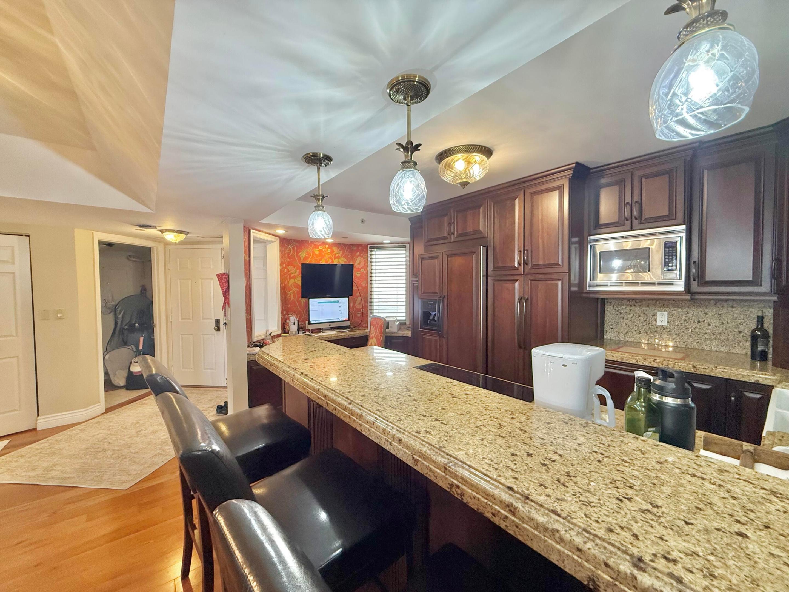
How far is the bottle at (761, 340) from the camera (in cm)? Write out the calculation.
Edge pixels: (760, 314), (760, 361)
Actual span ≈ 32.3 cm
Apparent span = 361 - 314 = 47 px
Focal length ≈ 320 px
Depth = focal length × actual span / apparent span = 320 × 32.3 / 47 = 219.9 cm
